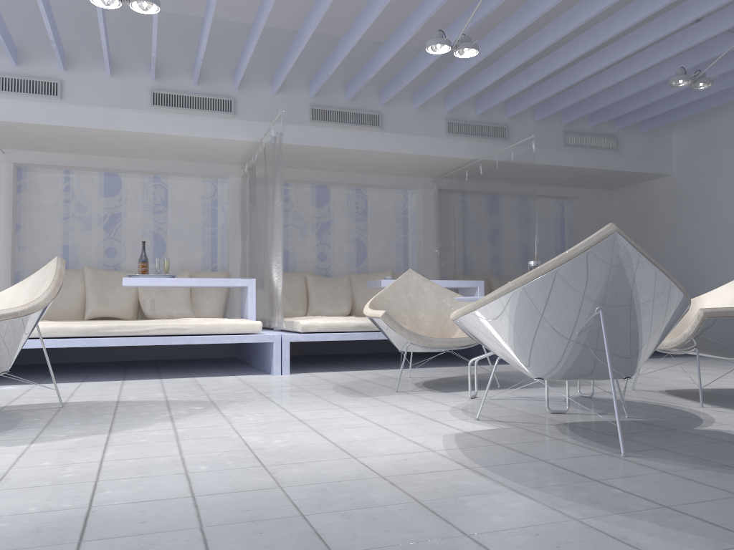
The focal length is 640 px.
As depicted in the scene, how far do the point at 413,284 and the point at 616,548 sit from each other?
3143 millimetres

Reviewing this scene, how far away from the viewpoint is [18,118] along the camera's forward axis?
5091 millimetres

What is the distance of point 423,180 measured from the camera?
290 inches

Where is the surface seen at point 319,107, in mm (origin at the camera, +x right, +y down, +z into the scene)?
(-444, -1565, 5918)

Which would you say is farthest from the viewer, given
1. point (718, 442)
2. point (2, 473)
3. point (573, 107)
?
point (573, 107)

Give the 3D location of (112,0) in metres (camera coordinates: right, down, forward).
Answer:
(-1.47, -1.58, 3.66)

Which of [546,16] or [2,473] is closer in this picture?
[2,473]

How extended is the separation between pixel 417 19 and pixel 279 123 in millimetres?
1820

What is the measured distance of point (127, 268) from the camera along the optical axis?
643 cm

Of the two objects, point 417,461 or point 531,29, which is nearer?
point 417,461

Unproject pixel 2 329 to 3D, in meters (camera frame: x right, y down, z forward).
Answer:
(-1.51, 0.22, 2.63)

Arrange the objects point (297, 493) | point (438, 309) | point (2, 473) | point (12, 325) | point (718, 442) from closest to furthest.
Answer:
point (297, 493) < point (2, 473) < point (718, 442) < point (12, 325) < point (438, 309)

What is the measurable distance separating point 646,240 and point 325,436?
21.2 feet

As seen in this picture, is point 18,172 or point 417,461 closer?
point 417,461

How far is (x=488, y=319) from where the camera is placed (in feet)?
7.69

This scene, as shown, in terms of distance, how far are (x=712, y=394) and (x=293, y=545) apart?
2.98m

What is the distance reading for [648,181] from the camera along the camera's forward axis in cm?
768

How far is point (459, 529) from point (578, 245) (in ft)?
3.68

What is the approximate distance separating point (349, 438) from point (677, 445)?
3.74 feet

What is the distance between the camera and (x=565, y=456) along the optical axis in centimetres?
204

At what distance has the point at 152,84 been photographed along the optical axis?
17.9 feet

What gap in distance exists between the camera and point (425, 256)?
732 cm

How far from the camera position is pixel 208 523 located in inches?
56.2
